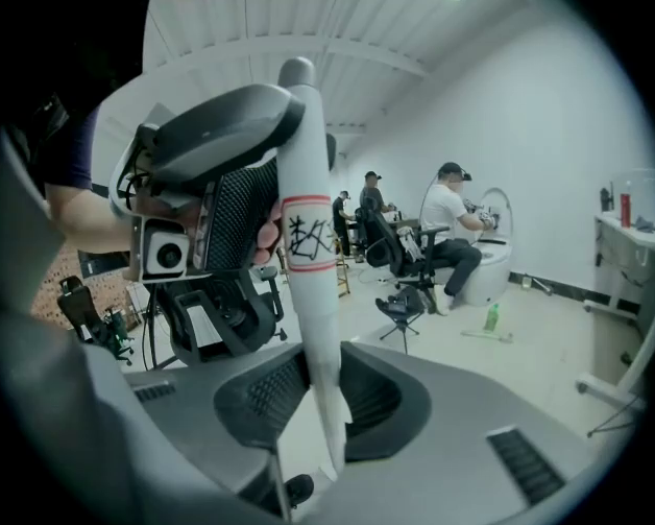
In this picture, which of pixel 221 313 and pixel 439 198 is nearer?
pixel 221 313

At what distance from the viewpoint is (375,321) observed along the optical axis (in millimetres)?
1320

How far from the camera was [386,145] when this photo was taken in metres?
2.38

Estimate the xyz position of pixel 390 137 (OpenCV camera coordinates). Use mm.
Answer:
(1108, -2185, 2202)

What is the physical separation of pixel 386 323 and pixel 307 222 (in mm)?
1421

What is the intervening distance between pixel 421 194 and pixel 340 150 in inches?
109.32

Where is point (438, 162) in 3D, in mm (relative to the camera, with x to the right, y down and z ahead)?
(1484, -1331, 1624)

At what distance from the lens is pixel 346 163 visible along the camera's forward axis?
386.4 centimetres

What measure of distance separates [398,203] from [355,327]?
91.75 inches

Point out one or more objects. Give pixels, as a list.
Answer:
- white handle [311, 247]
- green bottle [490, 318]

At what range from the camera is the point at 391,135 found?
2163 millimetres

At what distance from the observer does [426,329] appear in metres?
1.05

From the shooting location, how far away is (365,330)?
1252 mm

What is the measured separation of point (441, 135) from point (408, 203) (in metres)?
1.17

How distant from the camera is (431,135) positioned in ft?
5.04

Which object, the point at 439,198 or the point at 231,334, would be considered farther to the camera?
the point at 439,198

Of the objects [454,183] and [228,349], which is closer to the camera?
[228,349]

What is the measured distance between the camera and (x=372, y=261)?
5.957 ft
